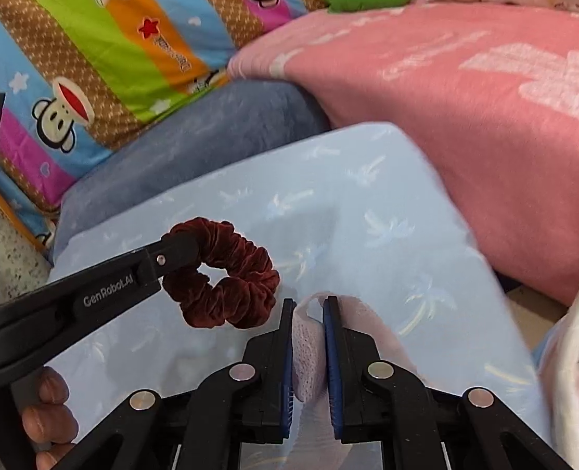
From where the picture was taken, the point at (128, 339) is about 11.7 in away.
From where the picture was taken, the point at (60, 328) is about 3.1 in away.
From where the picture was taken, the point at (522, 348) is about 6.2 in away.
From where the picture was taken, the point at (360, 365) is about 3.3 in away.
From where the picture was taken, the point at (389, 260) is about 9.9 in away.
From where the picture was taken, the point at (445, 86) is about 13.4 in away.
